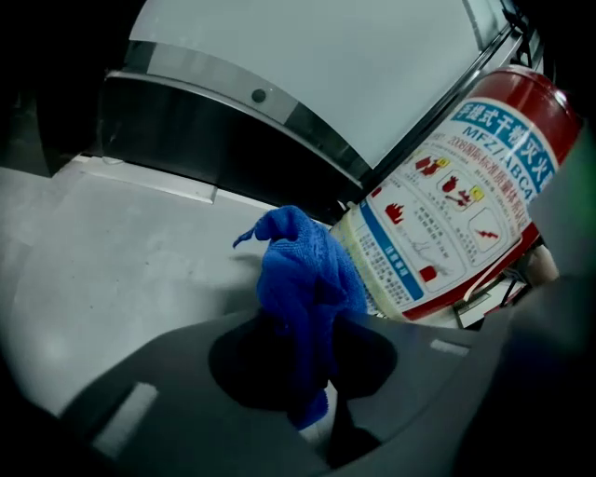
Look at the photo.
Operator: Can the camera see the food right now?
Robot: Nope
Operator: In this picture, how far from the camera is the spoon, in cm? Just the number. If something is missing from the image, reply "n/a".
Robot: n/a
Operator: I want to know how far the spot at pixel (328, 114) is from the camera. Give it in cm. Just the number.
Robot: 22
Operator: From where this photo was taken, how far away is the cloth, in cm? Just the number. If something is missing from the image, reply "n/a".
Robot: 8
